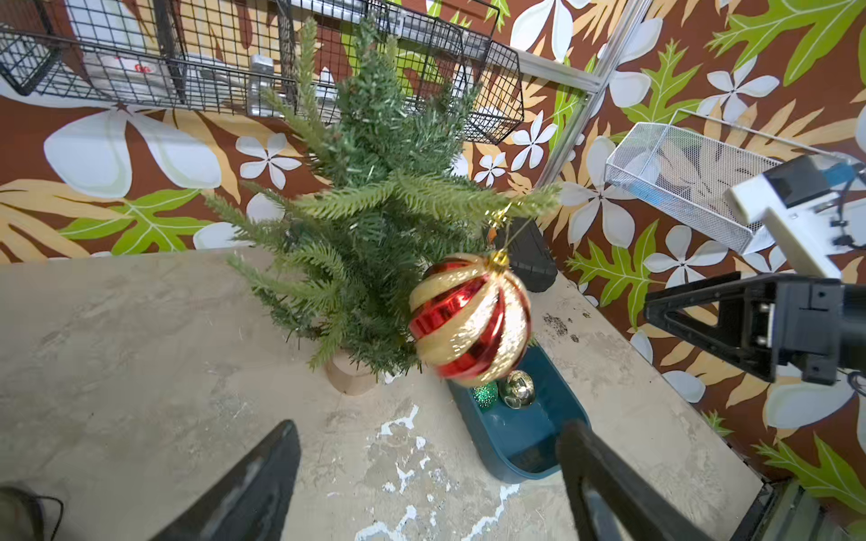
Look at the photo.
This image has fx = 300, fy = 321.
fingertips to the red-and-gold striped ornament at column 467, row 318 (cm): 7
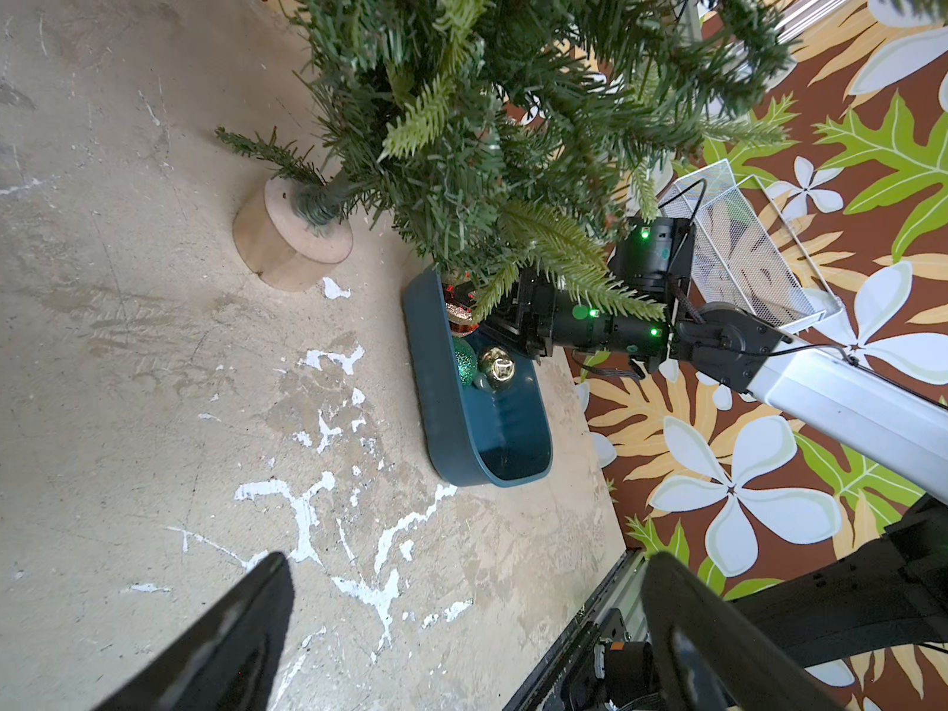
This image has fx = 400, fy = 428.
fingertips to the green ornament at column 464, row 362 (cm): 31
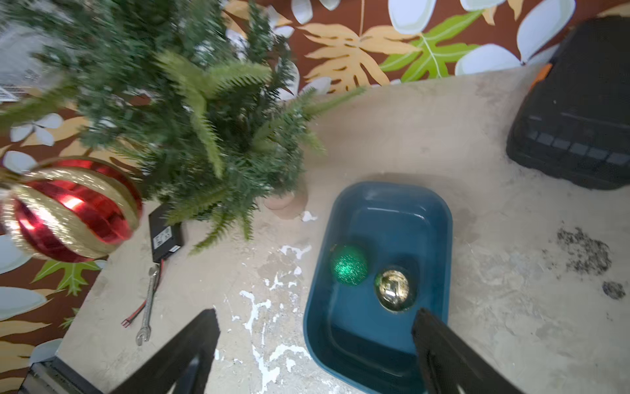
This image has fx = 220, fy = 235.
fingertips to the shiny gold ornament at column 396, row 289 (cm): 23
